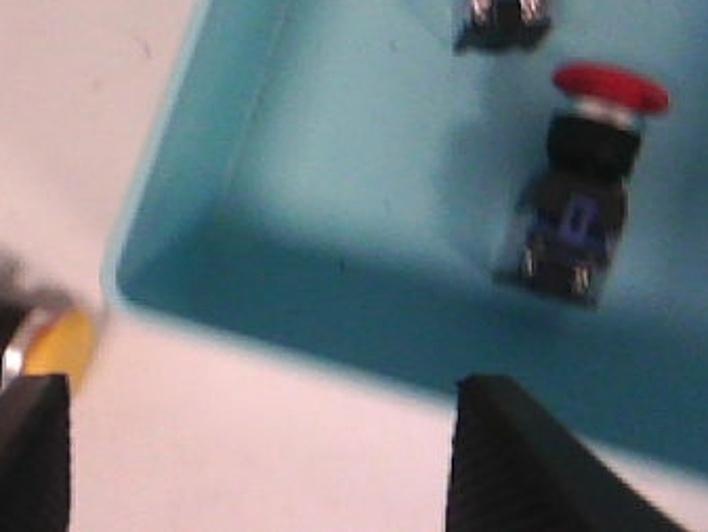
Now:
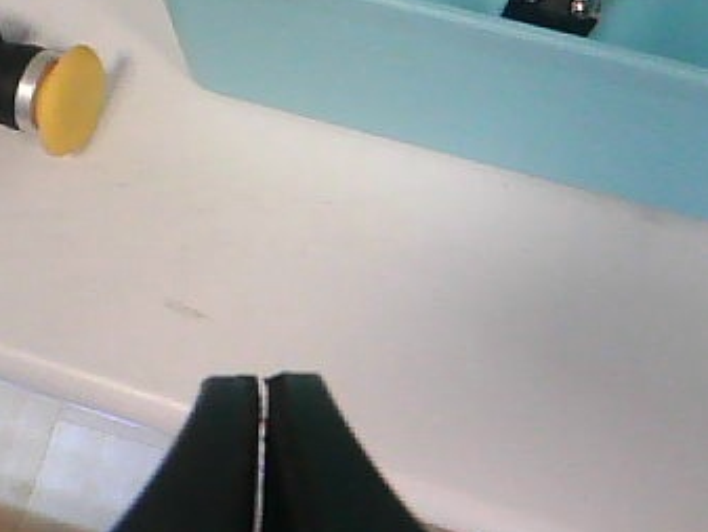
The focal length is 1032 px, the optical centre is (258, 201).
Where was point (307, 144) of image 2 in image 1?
[297, 397]
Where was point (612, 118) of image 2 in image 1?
hidden
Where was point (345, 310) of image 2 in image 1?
out of view
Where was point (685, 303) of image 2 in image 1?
out of view
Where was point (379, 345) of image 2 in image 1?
out of view
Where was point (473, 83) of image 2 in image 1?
hidden
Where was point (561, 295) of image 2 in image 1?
out of view
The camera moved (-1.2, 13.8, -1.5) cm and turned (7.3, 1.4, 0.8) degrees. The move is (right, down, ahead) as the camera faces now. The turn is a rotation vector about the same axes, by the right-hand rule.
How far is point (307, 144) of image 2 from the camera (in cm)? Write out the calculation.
Match in image 1: (297, 397)
Lens distortion: small
With the camera's turn undone = (297, 397) rotated by (-7.3, -1.4, -0.8) degrees = (276, 537)
Disparity in y = 537 − 144 = 393 px
Pixels from centre = 537 − 201 = 336 px
Depth = (focal length × move down − pixels from centre × move ahead) ÷ disparity = (1032 × 13.8 − 336 × (-1.5)) ÷ 393 = (14241.6 − (-504)) ÷ 393 = 14745.6 ÷ 393 = 37.5 cm
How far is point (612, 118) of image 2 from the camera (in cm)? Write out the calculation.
Match in image 1: hidden, so can't triangulate
Depth ≈ 30.4 cm
